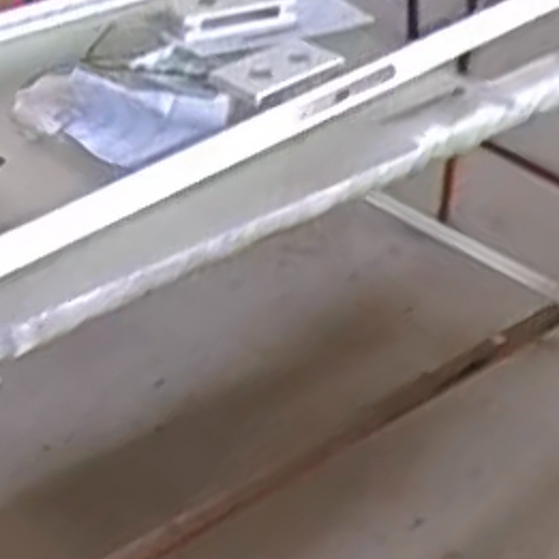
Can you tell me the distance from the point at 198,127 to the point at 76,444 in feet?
3.429

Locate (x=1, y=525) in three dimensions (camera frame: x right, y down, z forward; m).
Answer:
(-0.489, 0.433, 2.066)

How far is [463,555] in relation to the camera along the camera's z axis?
2.103 m

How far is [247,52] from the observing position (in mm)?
1791

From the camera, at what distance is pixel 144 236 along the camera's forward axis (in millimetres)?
1390

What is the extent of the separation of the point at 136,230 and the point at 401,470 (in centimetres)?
90.2

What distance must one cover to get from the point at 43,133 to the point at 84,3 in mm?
400

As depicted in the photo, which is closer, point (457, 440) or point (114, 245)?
point (114, 245)

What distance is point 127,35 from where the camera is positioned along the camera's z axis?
6.095ft

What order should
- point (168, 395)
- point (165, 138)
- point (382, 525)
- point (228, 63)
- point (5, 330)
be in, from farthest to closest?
point (168, 395) > point (382, 525) > point (228, 63) > point (165, 138) > point (5, 330)

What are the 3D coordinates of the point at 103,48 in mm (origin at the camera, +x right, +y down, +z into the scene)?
(-273, -360, 1861)

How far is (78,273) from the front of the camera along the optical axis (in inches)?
52.70

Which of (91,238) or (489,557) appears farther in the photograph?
(489,557)

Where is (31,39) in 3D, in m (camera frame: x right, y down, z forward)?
(-0.388, -0.375, 1.860)

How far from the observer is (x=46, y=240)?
1334 mm

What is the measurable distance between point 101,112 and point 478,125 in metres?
0.517

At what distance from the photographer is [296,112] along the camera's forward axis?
1.601 metres

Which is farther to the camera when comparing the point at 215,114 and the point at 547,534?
the point at 547,534

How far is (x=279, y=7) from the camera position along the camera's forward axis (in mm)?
1911

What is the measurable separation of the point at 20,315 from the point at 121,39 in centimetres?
71.1

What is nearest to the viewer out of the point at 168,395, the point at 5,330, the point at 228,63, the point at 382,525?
the point at 5,330

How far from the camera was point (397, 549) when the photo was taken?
2.090 meters

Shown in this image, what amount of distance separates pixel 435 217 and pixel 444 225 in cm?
3.1
